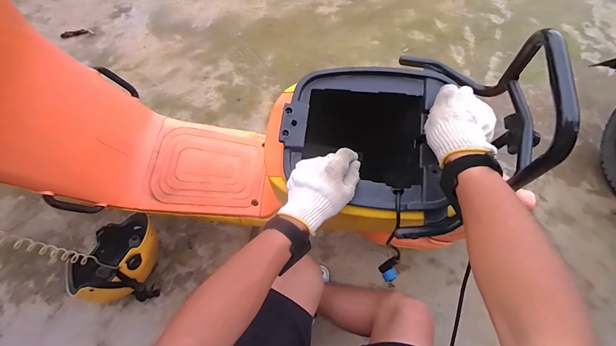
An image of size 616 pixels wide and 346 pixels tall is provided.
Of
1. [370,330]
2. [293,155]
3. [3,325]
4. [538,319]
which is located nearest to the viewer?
[538,319]

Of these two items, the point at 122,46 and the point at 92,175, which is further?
the point at 122,46

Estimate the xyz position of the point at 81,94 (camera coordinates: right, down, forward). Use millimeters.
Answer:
(-474, -164, 624)

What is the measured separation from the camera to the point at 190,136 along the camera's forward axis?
871 millimetres

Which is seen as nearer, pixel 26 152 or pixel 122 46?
pixel 26 152

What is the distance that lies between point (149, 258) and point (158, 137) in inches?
13.32

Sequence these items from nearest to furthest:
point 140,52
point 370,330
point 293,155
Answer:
1. point 293,155
2. point 370,330
3. point 140,52

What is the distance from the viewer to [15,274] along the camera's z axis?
3.000 ft

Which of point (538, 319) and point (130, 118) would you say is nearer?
point (538, 319)

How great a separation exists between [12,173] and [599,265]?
1.673 m

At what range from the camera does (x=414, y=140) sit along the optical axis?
1.763 feet

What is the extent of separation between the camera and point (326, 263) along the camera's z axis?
973mm

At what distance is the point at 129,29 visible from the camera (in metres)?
1.449

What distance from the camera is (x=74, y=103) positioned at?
61.4 cm

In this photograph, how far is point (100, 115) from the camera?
68.4cm

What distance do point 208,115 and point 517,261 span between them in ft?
3.980

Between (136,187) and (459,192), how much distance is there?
77.5 centimetres

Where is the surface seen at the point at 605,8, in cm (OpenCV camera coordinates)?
(164.8, -91.7, 171.3)

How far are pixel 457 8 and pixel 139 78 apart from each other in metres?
1.626

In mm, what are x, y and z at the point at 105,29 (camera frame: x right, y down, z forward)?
(-973, -688, 1430)

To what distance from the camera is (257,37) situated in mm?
1463

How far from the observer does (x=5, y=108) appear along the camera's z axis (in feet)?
1.608

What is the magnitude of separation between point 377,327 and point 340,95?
1.830ft
